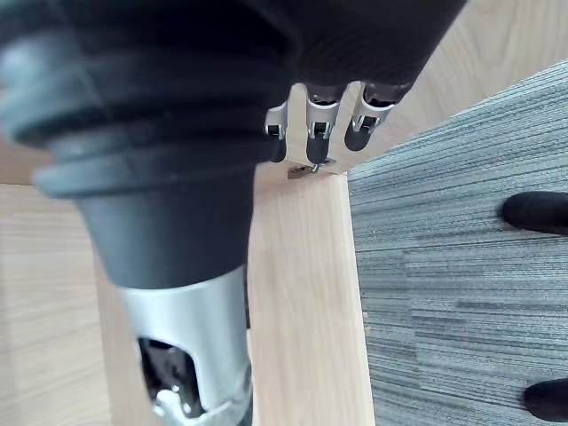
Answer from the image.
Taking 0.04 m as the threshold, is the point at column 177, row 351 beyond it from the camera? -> yes
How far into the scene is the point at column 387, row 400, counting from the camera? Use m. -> 0.629 m
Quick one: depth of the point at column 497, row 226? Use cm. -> 49.1 cm
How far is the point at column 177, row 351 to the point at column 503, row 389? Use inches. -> 26.6 in
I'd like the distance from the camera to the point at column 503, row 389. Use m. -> 0.485 m
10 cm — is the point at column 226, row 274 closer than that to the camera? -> yes
